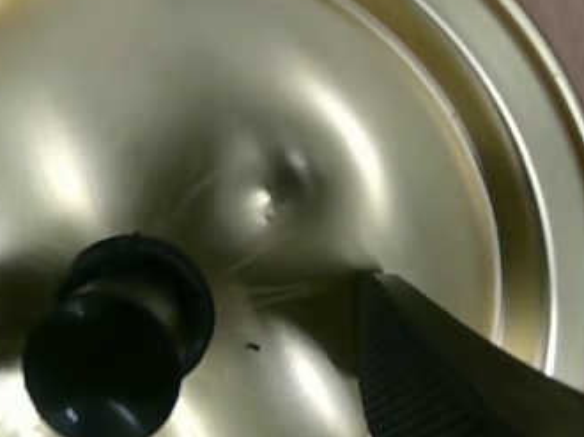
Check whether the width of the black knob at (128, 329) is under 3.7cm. yes
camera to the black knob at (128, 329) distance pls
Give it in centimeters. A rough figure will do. 10
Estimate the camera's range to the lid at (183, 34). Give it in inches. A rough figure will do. 5
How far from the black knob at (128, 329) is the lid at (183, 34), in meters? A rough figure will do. 0.05
